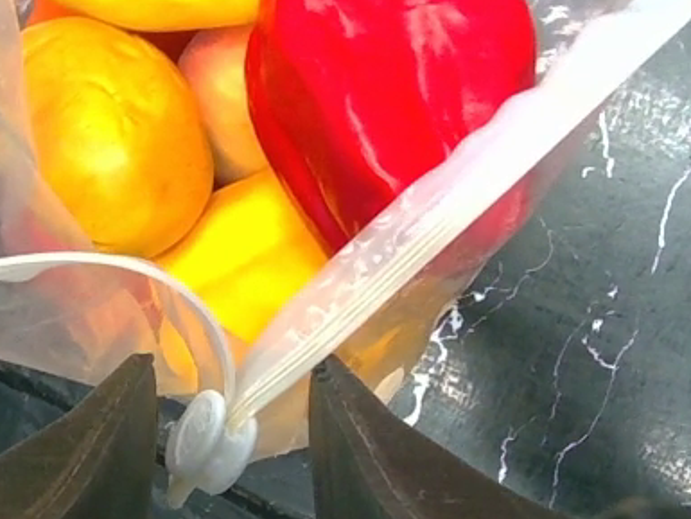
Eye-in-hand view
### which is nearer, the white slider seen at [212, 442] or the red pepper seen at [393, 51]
The white slider.

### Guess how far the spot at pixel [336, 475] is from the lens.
105 millimetres.

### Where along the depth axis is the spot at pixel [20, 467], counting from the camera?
86 millimetres.

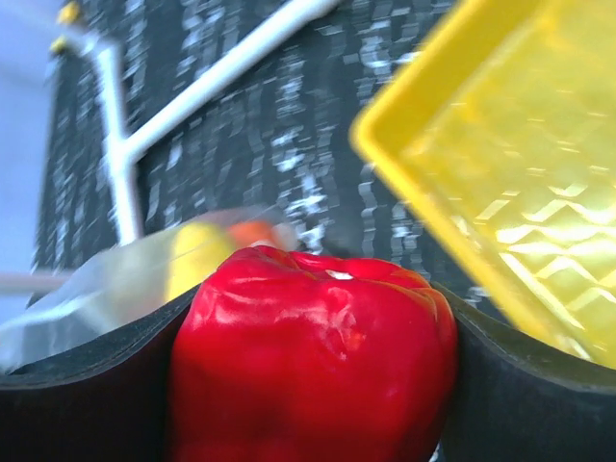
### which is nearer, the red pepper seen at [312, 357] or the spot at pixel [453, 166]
The red pepper seen at [312, 357].

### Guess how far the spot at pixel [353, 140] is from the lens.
386 millimetres.

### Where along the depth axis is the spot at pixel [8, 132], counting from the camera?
754 millimetres.

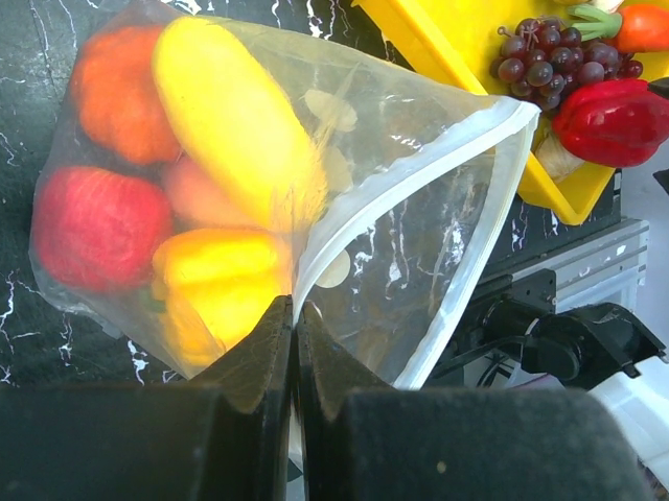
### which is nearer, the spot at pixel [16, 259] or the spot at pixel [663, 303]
The spot at pixel [16, 259].

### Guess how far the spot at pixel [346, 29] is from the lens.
363 millimetres.

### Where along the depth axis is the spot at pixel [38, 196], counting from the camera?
256 millimetres.

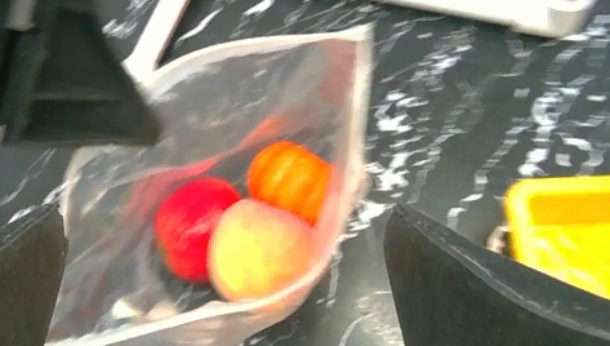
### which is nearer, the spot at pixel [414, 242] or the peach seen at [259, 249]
The spot at pixel [414, 242].

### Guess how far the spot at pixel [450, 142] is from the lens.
504 millimetres.

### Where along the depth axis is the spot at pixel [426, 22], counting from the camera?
557 millimetres.

